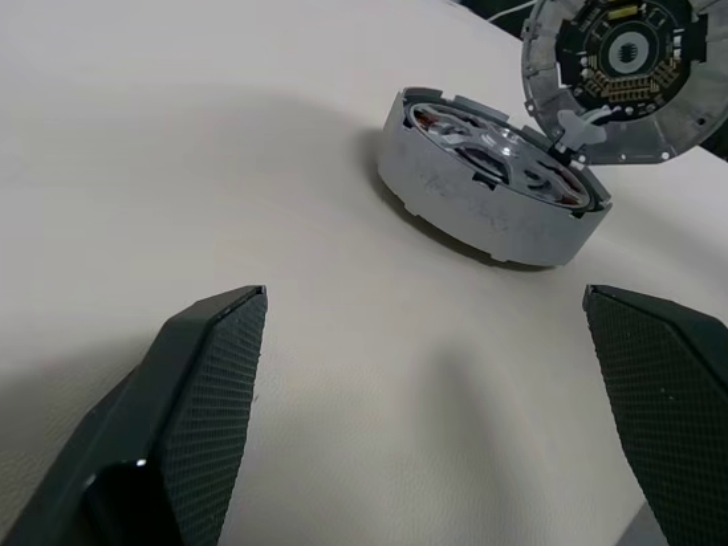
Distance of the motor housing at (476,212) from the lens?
Approx. 7.4 inches.
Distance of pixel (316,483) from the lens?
Approx. 4.2 inches.
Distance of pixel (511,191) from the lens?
Approx. 7.1 inches.
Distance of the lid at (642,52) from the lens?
Approx. 7.3 inches.
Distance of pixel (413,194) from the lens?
Approx. 7.8 inches.
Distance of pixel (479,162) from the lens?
Approx. 7.8 inches.
